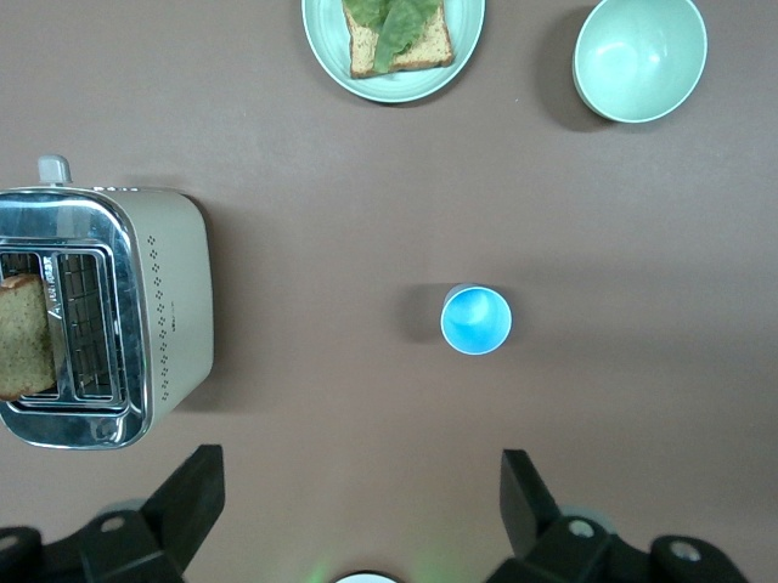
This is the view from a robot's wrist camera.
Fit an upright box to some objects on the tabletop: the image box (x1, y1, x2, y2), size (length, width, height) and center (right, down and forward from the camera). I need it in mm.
1. blue cup: [441, 284, 512, 356], [71, 68, 68], [102, 31, 568] mm

